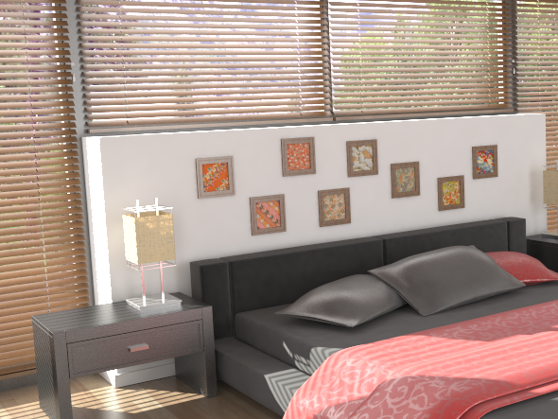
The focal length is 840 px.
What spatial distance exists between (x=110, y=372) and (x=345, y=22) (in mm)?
2354

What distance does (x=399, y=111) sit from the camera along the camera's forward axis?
511 cm

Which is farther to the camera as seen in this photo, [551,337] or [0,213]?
[0,213]

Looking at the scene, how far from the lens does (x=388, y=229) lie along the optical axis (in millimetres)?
4809

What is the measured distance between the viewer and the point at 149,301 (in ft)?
12.9

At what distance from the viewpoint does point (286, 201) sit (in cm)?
448

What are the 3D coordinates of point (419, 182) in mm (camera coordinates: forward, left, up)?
(4873, -824, 161)

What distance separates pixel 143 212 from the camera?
157 inches

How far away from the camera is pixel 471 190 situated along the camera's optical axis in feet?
16.7

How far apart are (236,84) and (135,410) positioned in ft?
5.98

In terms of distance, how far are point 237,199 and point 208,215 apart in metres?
0.18

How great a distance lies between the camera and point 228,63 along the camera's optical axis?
4585mm

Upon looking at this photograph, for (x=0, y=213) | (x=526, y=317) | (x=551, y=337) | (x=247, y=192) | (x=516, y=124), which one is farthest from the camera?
(x=516, y=124)

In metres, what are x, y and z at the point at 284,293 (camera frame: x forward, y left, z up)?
(4.31, -0.03, -0.43)

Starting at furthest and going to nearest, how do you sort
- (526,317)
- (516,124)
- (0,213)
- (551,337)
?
1. (516,124)
2. (0,213)
3. (526,317)
4. (551,337)

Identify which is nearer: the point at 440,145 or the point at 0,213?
the point at 0,213

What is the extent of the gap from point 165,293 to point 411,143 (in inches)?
67.5

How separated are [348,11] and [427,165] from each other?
40.0 inches

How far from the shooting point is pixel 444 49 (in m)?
5.32

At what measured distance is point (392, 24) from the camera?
5.04m

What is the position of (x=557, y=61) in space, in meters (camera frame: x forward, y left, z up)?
(5.73, -1.95, 1.03)

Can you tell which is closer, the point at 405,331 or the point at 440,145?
the point at 405,331

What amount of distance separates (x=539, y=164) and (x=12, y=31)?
3.25 meters
